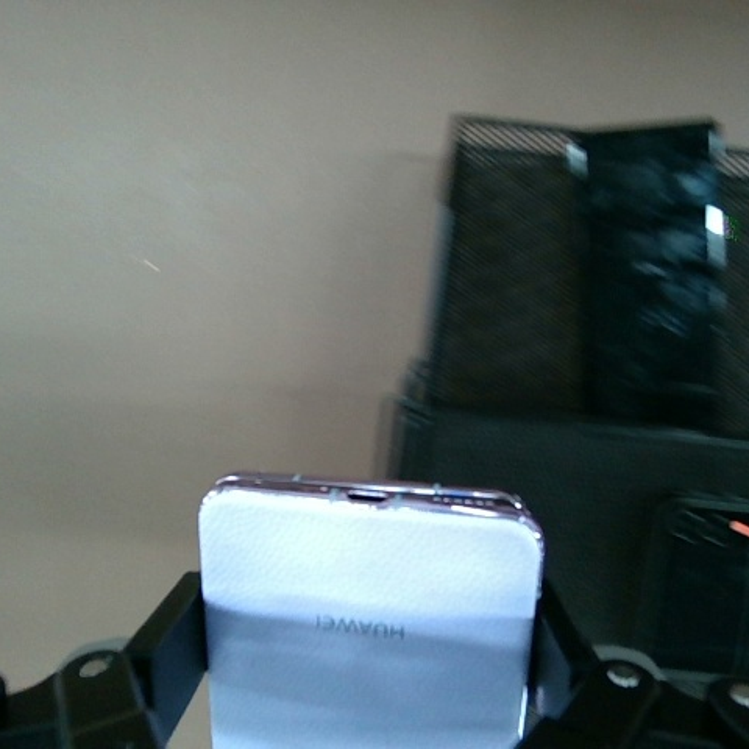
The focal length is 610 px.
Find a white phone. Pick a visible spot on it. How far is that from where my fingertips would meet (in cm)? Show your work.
Where the fingertips would meet: pixel (374, 596), depth ≈ 16.4 cm
White phone: pixel (370, 607), depth ≈ 13.6 cm
Ahead = object depth - fingertip depth = 13.6 - 16.4 = -2.8 cm
Right of the fingertips ≈ 0.1 cm
Down from the fingertips ≈ -0.8 cm
Total distance = √(ahead² + right² + down²) = √((-2.8)² + 0.1² + (-0.8)²) = 2.9 cm
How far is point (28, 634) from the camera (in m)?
0.434
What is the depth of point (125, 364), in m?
0.400
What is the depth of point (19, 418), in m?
0.409
